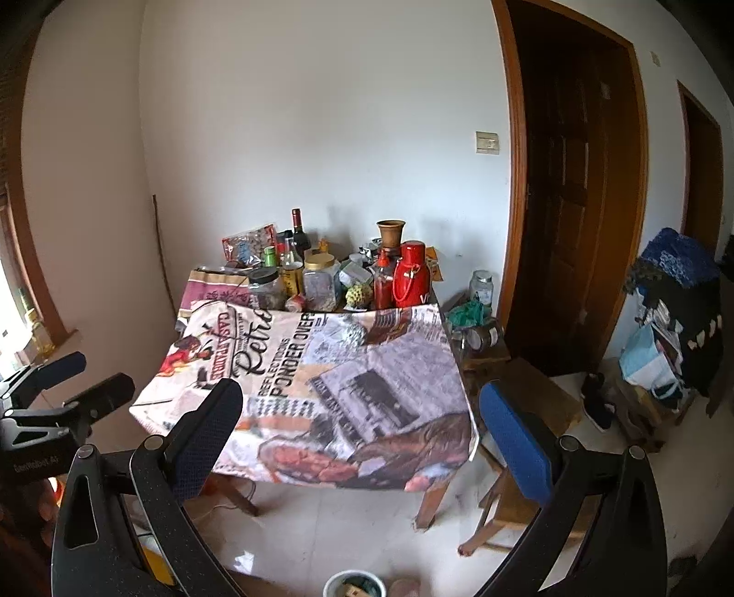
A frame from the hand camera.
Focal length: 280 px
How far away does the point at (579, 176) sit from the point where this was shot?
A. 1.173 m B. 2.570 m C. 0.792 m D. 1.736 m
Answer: A.
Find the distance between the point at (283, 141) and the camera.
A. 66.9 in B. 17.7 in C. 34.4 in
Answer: C.
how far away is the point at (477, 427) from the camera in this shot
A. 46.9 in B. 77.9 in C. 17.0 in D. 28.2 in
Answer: C.
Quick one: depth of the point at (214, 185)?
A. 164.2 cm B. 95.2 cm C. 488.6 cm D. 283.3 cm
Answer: B.
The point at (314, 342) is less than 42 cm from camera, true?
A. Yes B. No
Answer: B.
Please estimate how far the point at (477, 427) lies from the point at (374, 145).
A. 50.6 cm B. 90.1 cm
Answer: B.
